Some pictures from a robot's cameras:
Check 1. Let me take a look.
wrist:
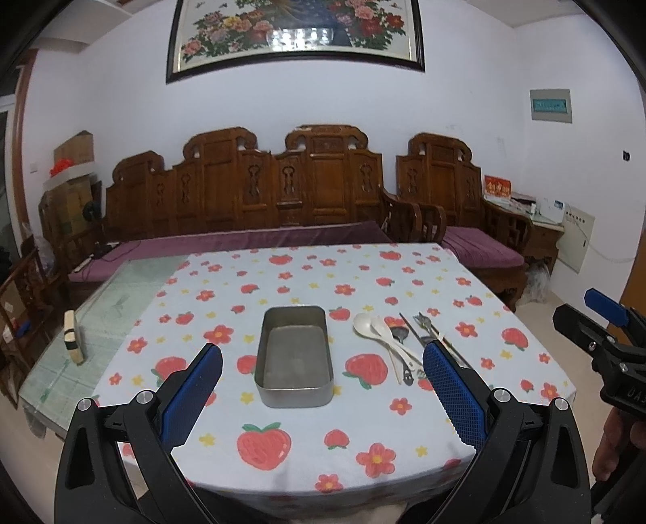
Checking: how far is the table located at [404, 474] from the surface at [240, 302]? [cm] 53.1
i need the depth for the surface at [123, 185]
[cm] 134.2
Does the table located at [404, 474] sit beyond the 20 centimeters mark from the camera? Yes
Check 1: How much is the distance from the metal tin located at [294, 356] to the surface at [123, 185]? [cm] 190.6
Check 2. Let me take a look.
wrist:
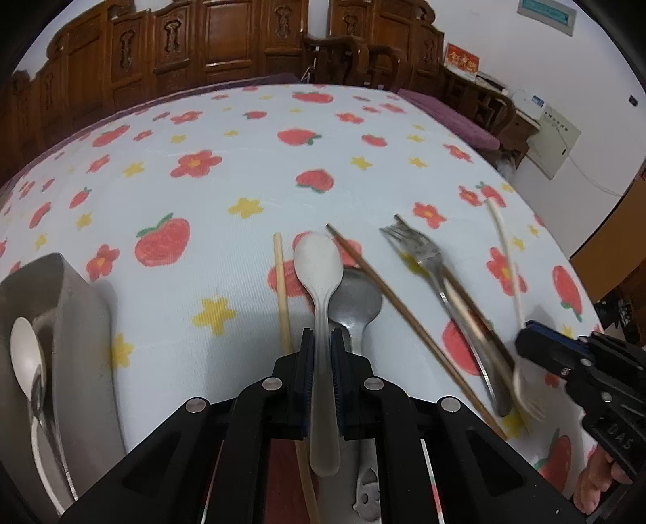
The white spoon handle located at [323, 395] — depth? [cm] 11.3
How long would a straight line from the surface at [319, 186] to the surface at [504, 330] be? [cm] 20.3
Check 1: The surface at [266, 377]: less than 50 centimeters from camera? Yes
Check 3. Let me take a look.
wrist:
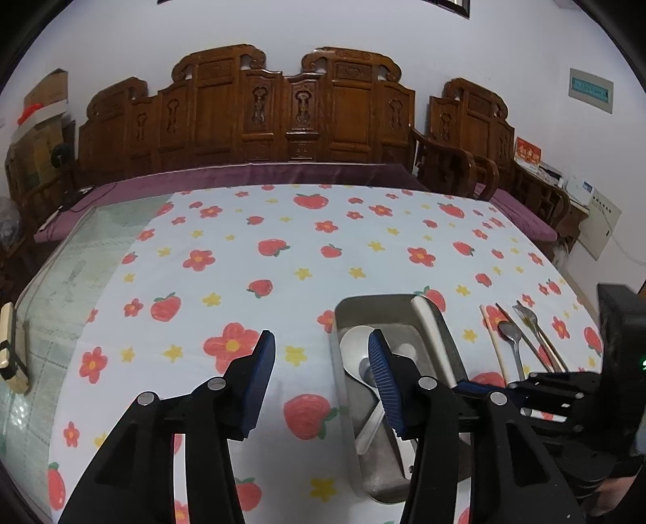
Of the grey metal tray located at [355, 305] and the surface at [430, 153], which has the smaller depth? grey metal tray located at [355, 305]
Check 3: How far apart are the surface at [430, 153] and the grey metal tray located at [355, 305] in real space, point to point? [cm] 102.0
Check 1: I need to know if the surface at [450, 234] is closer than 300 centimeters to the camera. Yes
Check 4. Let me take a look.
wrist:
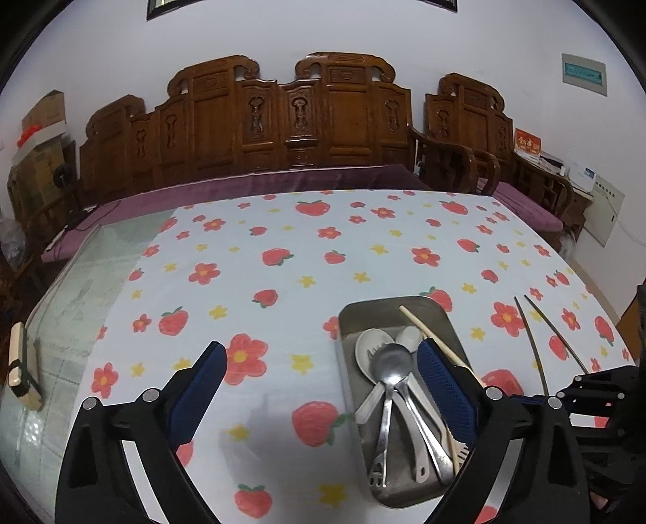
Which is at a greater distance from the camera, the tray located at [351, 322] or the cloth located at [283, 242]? cloth
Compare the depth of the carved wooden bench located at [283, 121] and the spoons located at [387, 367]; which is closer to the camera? spoons
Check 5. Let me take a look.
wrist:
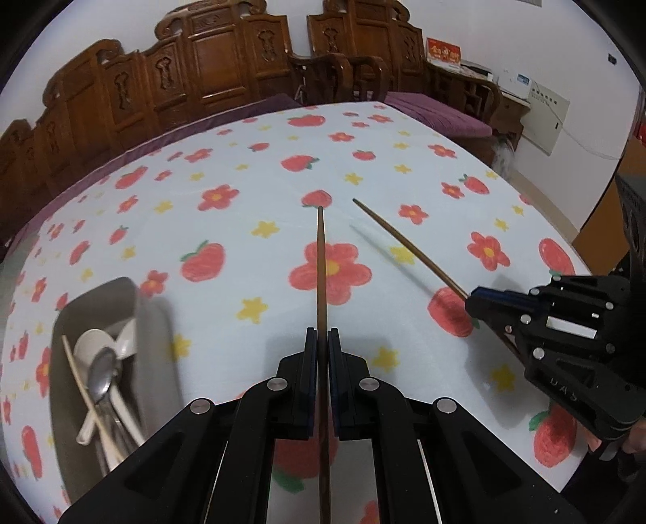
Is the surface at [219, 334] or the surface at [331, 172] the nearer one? surface at [219, 334]
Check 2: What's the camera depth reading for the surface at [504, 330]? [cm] 15.7
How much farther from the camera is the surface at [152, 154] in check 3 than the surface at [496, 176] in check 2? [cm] 70.2
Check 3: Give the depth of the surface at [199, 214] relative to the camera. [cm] 49.1
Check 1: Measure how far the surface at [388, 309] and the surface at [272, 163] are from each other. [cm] 124.0
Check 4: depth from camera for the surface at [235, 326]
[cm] 30.6
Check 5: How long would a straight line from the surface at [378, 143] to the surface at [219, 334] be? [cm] 37.7
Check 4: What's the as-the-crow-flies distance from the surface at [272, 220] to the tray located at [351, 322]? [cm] 33.3
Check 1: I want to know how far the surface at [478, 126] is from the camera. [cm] 135.3
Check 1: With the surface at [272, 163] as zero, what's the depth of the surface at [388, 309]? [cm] -83.9
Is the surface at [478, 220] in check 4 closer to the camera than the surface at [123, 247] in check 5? No
